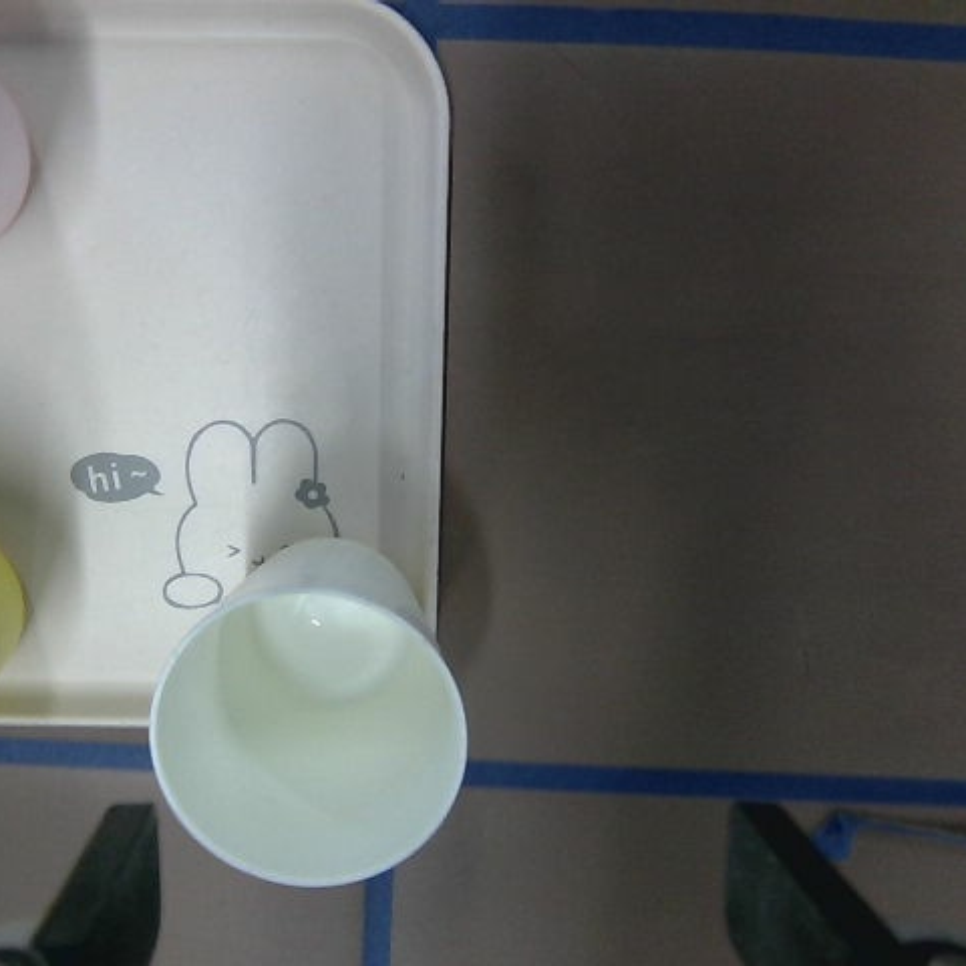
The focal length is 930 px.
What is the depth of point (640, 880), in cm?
33.1
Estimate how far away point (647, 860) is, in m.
0.329
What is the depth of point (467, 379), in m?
0.295
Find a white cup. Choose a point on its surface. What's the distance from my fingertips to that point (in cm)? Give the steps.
Where the fingertips would meet: at (451, 821), depth ≈ 16.0 cm
White cup: at (308, 733), depth ≈ 29.4 cm
Forward = object depth − fingertip depth = 29.4 − 16.0 = 13.4 cm
Right of the fingertips ≈ -3.5 cm
Down from the fingertips ≈ 2.0 cm
Total distance = √(forward² + right² + down²) = √(13.4² + (-3.5)² + 2.0²) = 14.0 cm
